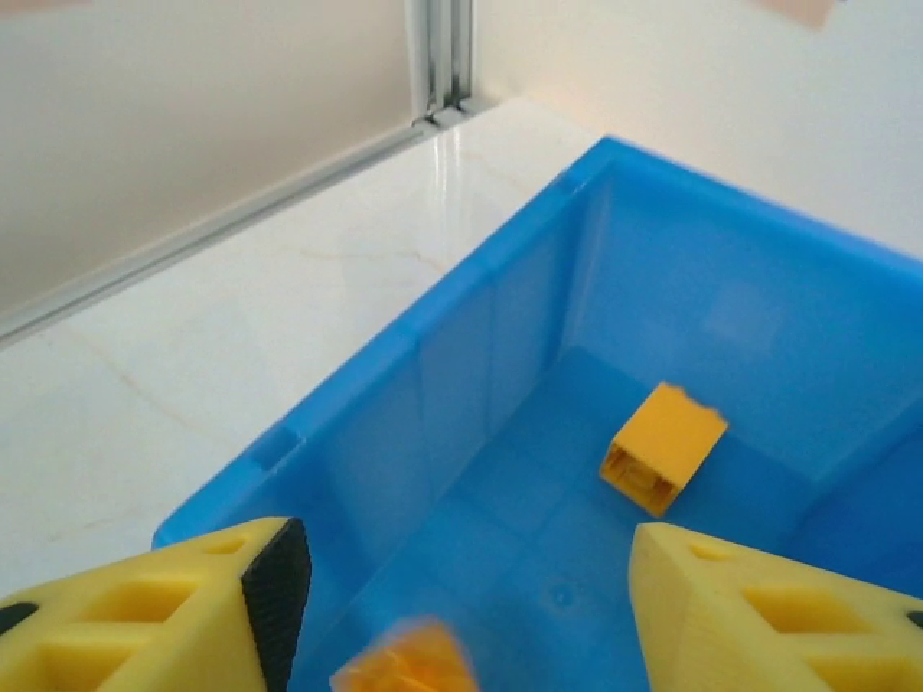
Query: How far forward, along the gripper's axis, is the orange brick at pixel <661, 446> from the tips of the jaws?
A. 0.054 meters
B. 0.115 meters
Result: B
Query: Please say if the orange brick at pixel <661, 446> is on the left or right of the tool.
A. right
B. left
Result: A
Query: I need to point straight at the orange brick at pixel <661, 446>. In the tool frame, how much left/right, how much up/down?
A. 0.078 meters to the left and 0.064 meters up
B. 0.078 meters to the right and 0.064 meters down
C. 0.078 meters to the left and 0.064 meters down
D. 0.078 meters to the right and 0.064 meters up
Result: B
